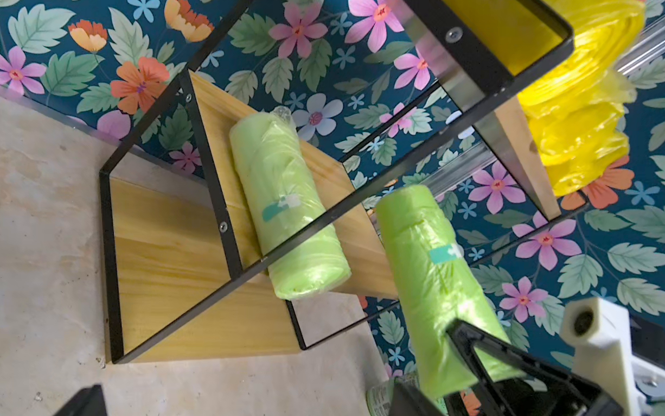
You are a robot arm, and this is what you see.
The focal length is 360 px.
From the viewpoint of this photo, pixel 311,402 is 50 centimetres away.
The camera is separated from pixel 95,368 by 28 centimetres.
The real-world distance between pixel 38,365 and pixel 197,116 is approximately 23 centimetres.
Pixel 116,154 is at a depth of 36 centimetres.
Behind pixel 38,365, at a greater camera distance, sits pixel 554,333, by 47 centimetres.
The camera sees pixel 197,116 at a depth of 30 centimetres.
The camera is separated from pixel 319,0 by 45 centimetres.
